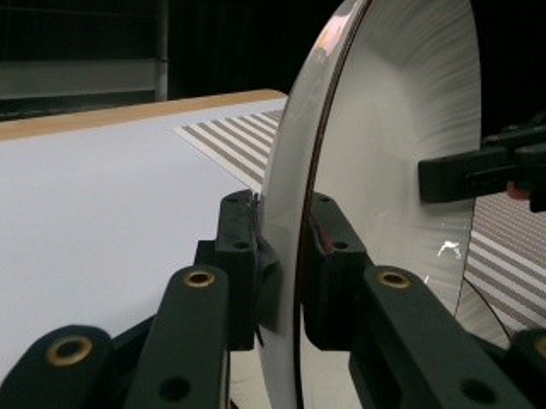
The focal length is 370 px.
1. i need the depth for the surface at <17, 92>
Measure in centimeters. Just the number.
139.7
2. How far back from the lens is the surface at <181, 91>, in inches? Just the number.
75.4
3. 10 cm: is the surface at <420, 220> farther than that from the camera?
yes
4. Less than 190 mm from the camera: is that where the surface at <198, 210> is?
no
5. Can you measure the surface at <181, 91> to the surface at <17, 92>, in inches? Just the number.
30.2
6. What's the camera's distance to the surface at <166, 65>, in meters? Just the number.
1.720
